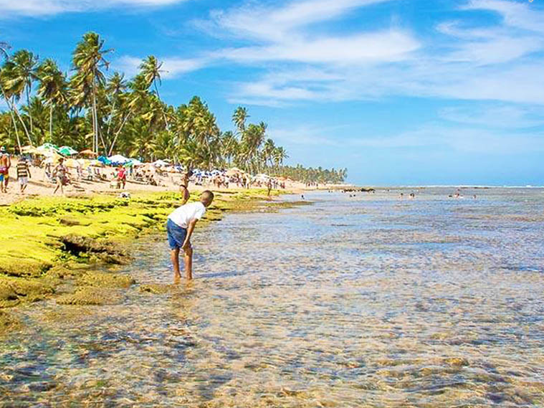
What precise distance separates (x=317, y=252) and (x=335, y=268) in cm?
380

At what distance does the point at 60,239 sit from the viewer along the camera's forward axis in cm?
1498

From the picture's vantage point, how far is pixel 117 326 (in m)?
8.00

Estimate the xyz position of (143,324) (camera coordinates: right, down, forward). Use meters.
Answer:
(-1.87, 1.75, 8.19)

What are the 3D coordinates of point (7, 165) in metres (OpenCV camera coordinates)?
(-17.25, -2.47, 36.47)

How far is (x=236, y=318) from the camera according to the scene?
879 cm

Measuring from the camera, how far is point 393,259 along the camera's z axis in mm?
16784

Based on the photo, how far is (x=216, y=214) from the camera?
119 feet

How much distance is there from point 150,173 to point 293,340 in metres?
74.0

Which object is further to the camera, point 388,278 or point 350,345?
point 388,278

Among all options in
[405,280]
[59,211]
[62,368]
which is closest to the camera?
[62,368]

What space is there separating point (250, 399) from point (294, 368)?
1083 mm

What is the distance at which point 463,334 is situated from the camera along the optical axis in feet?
26.4

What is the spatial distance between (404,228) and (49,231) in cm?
1925

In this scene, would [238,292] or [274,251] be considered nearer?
[238,292]

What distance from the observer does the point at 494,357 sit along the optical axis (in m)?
6.98

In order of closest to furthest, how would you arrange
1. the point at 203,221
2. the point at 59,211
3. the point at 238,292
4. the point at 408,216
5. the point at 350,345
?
1. the point at 350,345
2. the point at 238,292
3. the point at 59,211
4. the point at 203,221
5. the point at 408,216

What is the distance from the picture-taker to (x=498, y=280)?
13318 millimetres

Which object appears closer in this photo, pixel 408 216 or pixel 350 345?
pixel 350 345

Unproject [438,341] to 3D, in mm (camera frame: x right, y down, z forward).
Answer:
(2240, 1847, 7628)

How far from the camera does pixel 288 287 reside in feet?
38.6

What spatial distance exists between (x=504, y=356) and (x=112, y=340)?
194 inches

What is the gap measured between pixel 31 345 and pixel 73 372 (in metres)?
1.17
